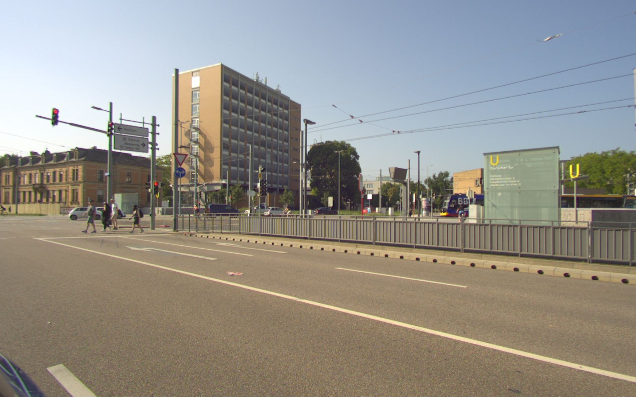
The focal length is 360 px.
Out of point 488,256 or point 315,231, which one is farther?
point 315,231

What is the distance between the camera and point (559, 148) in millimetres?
18344

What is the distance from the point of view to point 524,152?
19209 millimetres

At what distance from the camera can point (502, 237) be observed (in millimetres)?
9728

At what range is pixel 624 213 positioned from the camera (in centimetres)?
2577

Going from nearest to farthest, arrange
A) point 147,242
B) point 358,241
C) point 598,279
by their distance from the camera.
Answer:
1. point 598,279
2. point 358,241
3. point 147,242

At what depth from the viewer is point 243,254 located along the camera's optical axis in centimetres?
1129

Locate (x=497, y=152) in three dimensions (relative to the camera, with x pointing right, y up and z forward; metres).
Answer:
(9.67, 2.40, 19.90)

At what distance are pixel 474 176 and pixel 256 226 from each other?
54222 millimetres

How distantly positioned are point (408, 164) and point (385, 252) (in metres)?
35.7

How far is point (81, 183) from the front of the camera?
73815 mm

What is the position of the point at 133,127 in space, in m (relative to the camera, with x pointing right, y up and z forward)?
(-11.15, 4.17, 21.57)

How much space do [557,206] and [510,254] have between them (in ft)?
37.5

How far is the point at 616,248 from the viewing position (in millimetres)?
8284

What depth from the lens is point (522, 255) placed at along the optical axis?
975cm

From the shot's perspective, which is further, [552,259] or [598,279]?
[552,259]

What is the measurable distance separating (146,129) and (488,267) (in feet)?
67.2

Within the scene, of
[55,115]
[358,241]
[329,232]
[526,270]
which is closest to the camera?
[526,270]

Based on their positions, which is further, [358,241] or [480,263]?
[358,241]

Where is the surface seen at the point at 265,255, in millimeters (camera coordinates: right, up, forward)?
(-1574, -1673, 10894)

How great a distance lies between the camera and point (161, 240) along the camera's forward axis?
52.7 ft

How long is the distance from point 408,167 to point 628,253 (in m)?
38.0

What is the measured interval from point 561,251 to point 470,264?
6.73 feet
